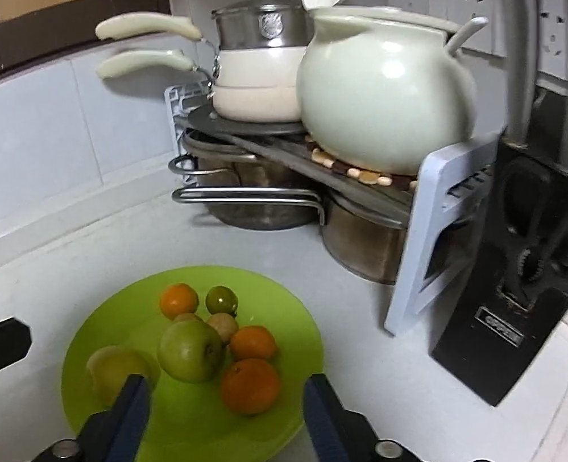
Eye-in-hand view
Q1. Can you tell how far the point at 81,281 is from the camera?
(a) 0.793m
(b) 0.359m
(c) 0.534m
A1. (b)

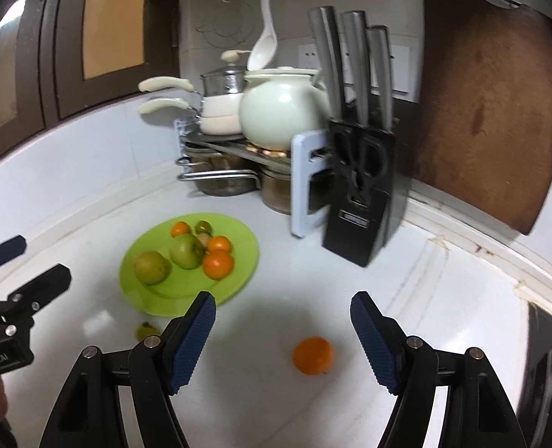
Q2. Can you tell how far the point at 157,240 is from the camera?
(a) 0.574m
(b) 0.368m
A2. (b)

